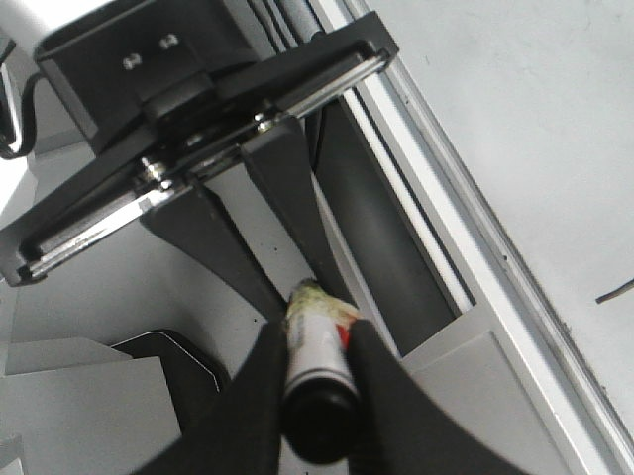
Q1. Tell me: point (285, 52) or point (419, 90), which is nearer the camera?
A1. Point (285, 52)

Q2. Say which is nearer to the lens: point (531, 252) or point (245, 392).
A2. Point (245, 392)

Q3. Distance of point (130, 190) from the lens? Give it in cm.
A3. 15.5cm

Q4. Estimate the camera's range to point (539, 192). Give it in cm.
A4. 24.2cm

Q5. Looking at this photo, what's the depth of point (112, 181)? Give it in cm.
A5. 15.4cm

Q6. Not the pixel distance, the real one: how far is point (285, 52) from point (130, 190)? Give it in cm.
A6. 6.8cm

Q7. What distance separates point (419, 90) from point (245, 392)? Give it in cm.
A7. 27.7cm

